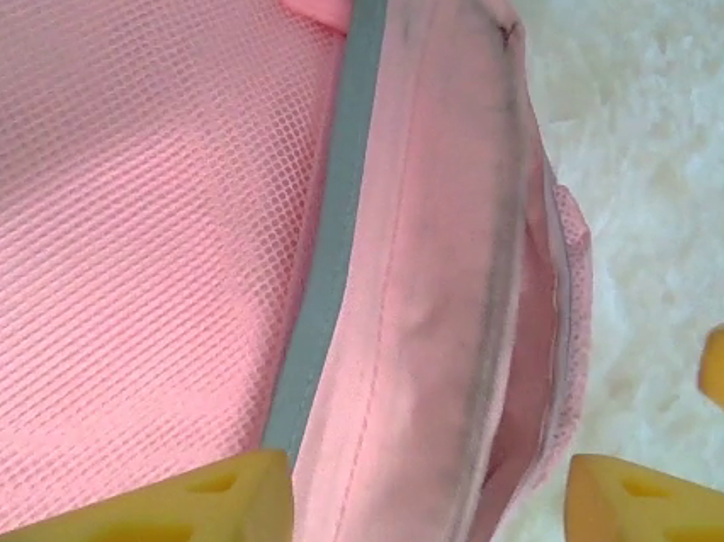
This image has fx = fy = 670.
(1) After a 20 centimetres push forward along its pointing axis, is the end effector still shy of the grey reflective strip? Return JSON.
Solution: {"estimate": false}
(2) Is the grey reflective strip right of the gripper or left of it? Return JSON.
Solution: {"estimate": "left"}
